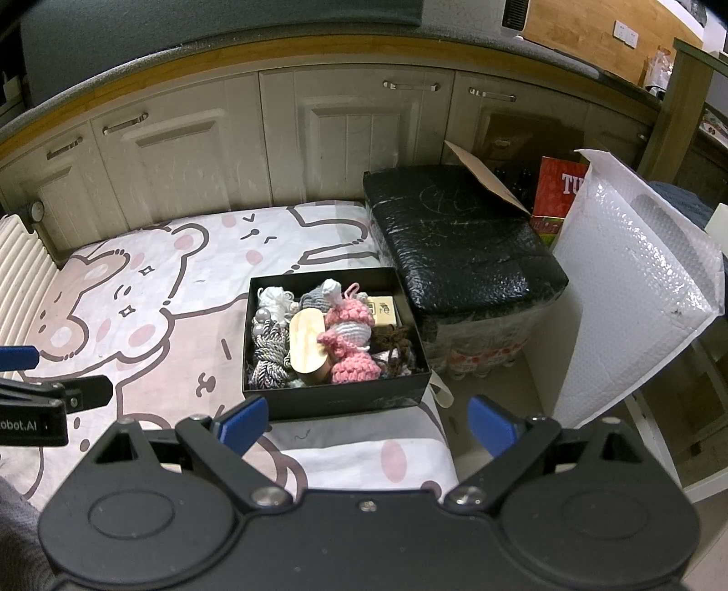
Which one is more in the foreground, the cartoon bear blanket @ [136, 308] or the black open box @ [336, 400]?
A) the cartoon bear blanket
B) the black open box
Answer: B) the black open box
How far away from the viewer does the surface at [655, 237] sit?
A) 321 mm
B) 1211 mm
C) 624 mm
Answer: A) 321 mm
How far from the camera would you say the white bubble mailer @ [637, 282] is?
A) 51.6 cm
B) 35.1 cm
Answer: B) 35.1 cm
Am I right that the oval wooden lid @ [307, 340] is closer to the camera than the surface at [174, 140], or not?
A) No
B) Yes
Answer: B) Yes
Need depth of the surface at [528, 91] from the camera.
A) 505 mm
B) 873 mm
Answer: A) 505 mm
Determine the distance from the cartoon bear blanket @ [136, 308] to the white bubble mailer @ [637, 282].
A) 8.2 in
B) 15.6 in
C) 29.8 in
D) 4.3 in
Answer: C) 29.8 in
